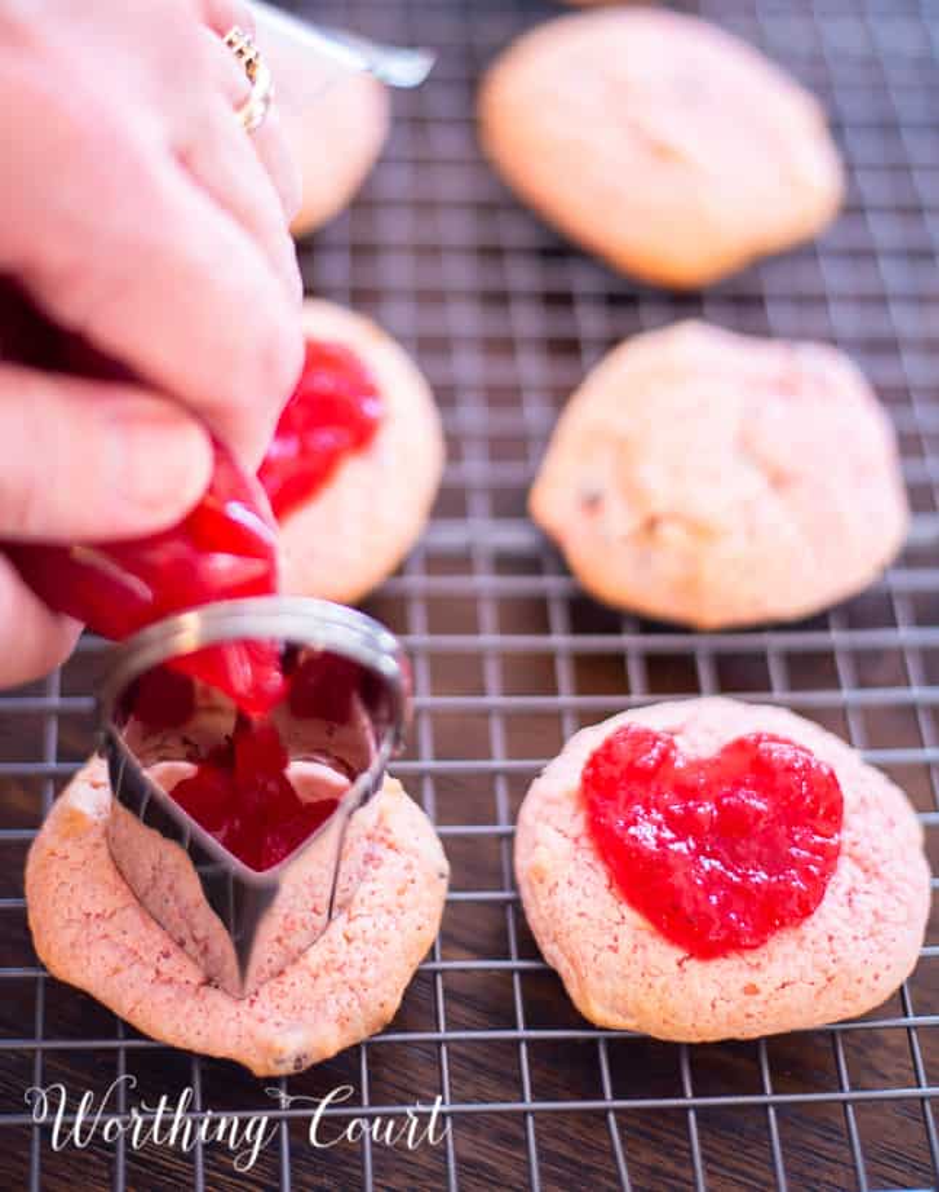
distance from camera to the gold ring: 30.2 cm
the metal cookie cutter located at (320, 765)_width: 3.9 cm
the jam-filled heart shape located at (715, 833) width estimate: 4.3 cm
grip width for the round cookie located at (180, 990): 6.4 cm
